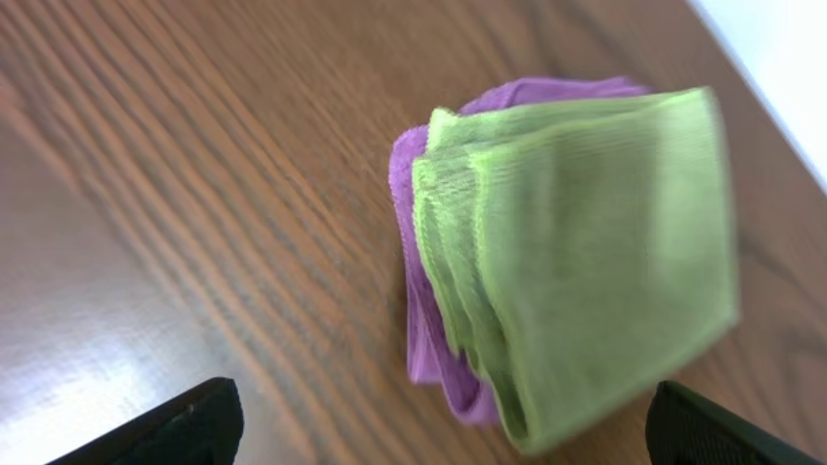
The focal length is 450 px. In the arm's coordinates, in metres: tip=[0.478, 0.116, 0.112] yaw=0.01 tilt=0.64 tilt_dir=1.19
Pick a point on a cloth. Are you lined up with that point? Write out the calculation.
Cloth: pixel (435, 367)
Where the gripper would land if it went straight down: (366, 346)
Offset right in the picture ≈ 0.029 m
Offset up in the picture ≈ -0.007 m
Picture right, in the arm's axes = (cos(yaw), sin(yaw)) = (cos(0.01), sin(0.01)) = (1.000, 0.010)
Picture up, in the arm's axes = (-sin(yaw), cos(yaw)) = (-0.010, 1.000)
Move = offset right × picture right + offset up × picture up = 0.029 × (1.000, 0.010) + (-0.007) × (-0.010, 1.000) = (0.029, -0.007) m
Goal = tip + move = (0.478, 0.116) + (0.029, -0.007) = (0.507, 0.109) m
Length of the move = √(0.029² + (-0.007)²) = 0.030 m
Lined up (within 0.02 m)? 0.030 ≥ 0.02, so no
